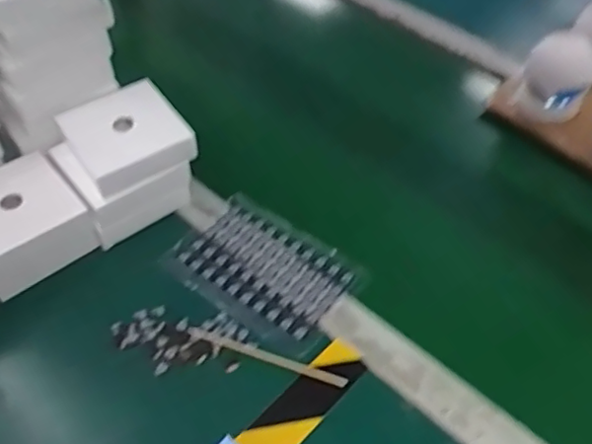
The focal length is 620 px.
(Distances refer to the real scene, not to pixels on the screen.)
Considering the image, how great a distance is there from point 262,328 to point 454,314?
0.422 metres

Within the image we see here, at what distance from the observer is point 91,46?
0.612 metres

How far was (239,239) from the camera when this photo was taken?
618mm

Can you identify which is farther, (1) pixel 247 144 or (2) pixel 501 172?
(1) pixel 247 144

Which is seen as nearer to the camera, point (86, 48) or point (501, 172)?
point (86, 48)

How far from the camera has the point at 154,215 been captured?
65.3 centimetres

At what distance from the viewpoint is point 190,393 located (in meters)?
0.522

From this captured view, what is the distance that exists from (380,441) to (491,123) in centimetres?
46.9

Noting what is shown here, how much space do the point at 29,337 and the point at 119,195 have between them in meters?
0.151

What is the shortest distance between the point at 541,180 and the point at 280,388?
478mm

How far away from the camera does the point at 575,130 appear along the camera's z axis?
0.808m

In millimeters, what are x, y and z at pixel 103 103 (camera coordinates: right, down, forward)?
(-196, -121, 628)

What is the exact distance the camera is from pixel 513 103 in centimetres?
75.8

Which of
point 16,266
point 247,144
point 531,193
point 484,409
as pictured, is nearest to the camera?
point 484,409

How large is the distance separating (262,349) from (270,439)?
79 mm

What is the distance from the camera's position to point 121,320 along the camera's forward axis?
0.559m

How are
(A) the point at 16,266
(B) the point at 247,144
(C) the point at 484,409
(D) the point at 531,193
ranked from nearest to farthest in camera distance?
(C) the point at 484,409 < (A) the point at 16,266 < (D) the point at 531,193 < (B) the point at 247,144

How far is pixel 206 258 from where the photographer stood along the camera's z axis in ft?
1.975

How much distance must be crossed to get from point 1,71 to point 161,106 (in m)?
0.148

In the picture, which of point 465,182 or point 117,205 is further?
point 465,182

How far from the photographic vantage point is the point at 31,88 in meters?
0.605

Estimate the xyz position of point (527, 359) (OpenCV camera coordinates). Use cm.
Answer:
(32.7, 19.4, 87.4)

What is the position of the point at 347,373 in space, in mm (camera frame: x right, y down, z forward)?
(44, 130, 530)
